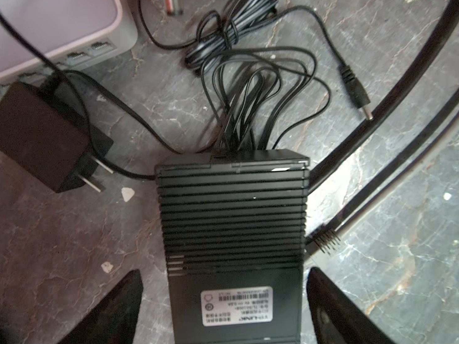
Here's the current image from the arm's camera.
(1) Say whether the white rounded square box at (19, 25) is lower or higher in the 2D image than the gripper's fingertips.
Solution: In the 2D image, the white rounded square box at (19, 25) appears higher than the gripper's fingertips.
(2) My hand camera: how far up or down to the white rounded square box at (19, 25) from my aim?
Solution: That's 98 millimetres up, gripper frame.
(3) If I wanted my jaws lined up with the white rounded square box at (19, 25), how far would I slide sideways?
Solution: 105 millimetres left, roughly.
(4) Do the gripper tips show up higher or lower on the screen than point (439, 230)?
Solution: In the photo, the gripper tips appear lower than point (439, 230).
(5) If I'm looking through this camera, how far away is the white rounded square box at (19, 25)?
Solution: 109 millimetres.
